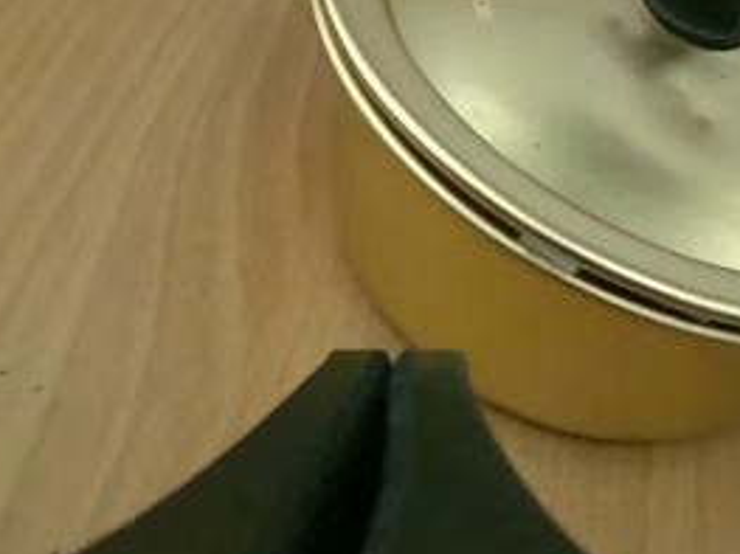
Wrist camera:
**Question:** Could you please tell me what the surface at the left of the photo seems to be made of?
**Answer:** Wood, or a wood-look material

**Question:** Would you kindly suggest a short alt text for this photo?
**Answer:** Dark gripper beside a yellow lidded pot

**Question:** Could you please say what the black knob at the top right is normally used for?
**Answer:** It is normally used for holding and lifting the lid.

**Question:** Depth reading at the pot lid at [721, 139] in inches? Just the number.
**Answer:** 8.1

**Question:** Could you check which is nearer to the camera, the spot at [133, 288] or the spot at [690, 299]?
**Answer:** spot at [690, 299]

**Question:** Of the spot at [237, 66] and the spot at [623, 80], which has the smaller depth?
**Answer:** spot at [623, 80]

